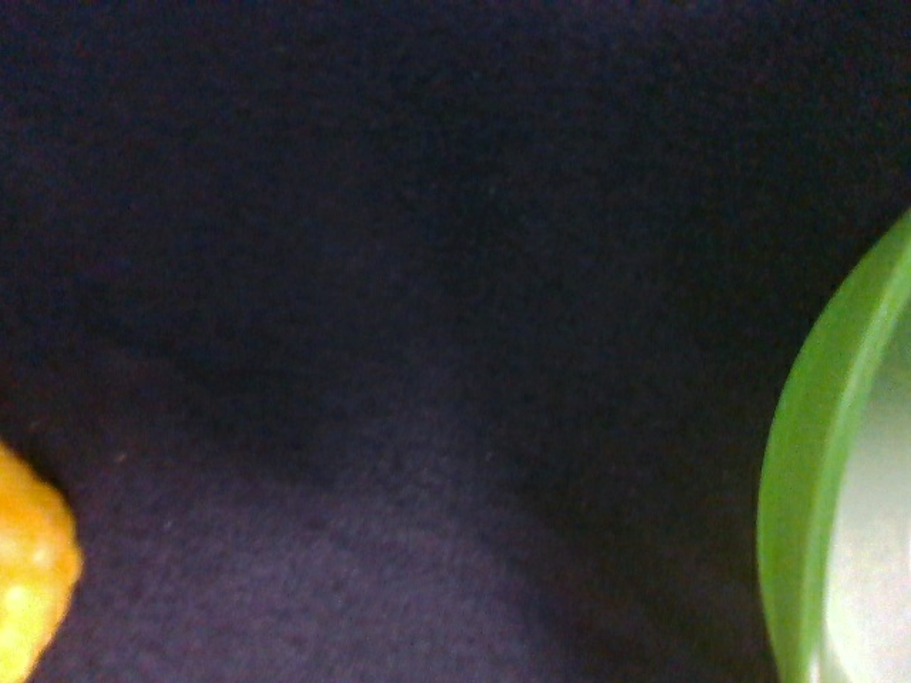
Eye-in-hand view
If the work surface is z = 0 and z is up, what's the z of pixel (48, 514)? 1.7 cm
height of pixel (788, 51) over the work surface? 0.0 cm
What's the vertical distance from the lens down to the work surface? 11.2 cm
